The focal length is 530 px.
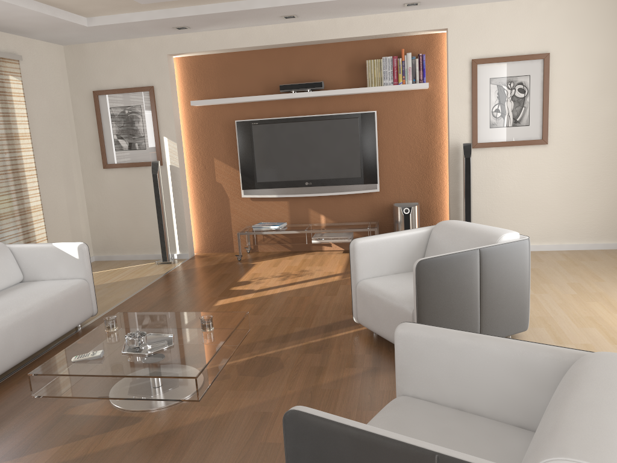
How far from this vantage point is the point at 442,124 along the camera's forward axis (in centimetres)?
578

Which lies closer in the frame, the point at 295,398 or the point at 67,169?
the point at 295,398

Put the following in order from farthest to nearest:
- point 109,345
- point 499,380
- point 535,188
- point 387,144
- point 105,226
point 105,226 > point 387,144 > point 535,188 > point 109,345 > point 499,380

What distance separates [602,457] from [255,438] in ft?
5.65

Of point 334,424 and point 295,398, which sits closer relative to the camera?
point 334,424

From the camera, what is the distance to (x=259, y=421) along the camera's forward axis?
2.68 meters

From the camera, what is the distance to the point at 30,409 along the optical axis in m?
2.95

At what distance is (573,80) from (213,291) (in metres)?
4.05

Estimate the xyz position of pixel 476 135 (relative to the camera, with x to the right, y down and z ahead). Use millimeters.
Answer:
(1723, -980, 5485)

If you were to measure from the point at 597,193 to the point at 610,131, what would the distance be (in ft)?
2.04

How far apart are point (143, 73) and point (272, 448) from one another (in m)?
4.77

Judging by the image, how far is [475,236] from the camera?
3461 mm

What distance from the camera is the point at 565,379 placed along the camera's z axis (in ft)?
5.12

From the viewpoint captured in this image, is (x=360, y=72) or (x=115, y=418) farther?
(x=360, y=72)

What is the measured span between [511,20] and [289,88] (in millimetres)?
2332

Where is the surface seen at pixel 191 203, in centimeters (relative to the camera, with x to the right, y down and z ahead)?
(-141, -34, 644)

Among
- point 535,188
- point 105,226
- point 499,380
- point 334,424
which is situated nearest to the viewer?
point 334,424

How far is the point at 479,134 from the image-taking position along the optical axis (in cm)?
550

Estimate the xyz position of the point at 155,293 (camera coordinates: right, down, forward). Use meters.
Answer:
(-1.43, 0.58, 4.97)

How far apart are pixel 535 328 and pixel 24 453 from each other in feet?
10.2

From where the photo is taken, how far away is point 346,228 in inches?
226

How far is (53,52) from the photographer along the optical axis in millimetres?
5885

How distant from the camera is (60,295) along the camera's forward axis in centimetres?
384
